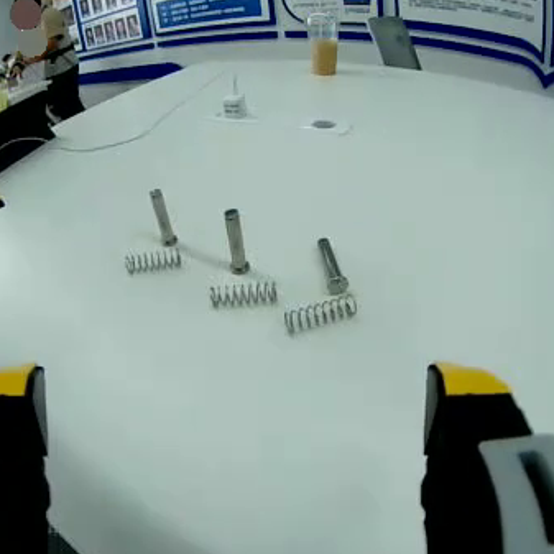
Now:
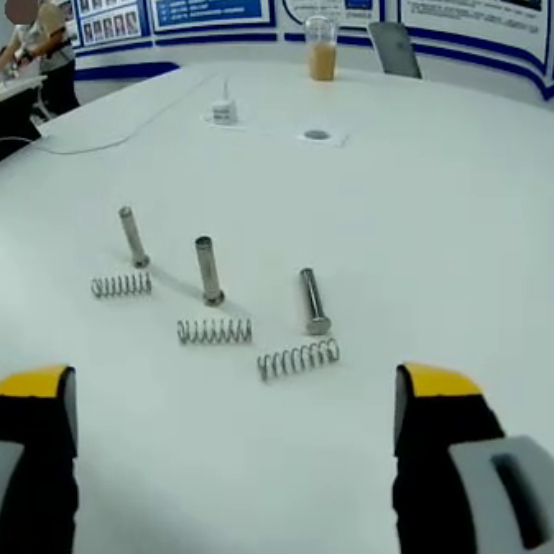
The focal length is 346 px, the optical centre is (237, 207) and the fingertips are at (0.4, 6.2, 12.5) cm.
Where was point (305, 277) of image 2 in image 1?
[322, 246]
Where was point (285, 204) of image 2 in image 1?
[299, 186]
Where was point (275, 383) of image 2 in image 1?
[300, 337]
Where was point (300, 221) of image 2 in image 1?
[313, 199]
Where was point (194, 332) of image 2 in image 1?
[225, 296]
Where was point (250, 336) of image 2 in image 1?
[276, 296]
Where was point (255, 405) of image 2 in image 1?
[281, 360]
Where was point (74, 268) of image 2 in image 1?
[102, 251]
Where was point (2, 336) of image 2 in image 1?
[35, 314]
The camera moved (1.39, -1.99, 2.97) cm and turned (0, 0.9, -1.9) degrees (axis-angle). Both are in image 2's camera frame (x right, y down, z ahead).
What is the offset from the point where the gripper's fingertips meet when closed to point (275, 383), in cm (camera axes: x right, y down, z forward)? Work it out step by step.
Same point in image 1: (300, 337)
Lens distortion: too large to triangulate
Depth by eye ≈ 19.7 cm
Right of the camera ≈ 2.4 cm
Down from the camera ≈ 11.1 cm
Offset = (right, down, depth) − fingertips = (2.4, 11.1, 19.7) − (0.4, 6.2, 12.5) = (2.0, 4.9, 7.2) cm
Between the fingers? no
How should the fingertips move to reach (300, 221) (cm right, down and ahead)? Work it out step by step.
Same point in image 1: (313, 199)
Lens distortion: small
Corrected for the turn = (313, 199) rotated by (0, -0.9, 1.9) degrees = (308, 201)
Disparity in y = 201 − 221 = -20 px
Pixels from centre = 201 − 207 = -6 px
Depth = (focal length × move down − pixels from centre × move ahead) / disparity = (346 × (-1.99) − (-6) × 2.97) / (-20) = (-688.54 − (-17.82)) / (-20) = -670.72 / (-20) = 33.5 cm
Right of the camera = (x − centre x) × depth / focal length = (300 − 237) × 33.5 / 346 = 6.1 cm
Down from the camera = (y − centre y) × depth / focal length = (221 − 207) × 33.5 / 346 = 1.4 cm
Offset = (right, down, depth) − fingertips = (6.1, 1.4, 33.5) − (0.4, 6.2, 12.5) = (5.7, -4.8, 21.0) cm
Between the fingers? no
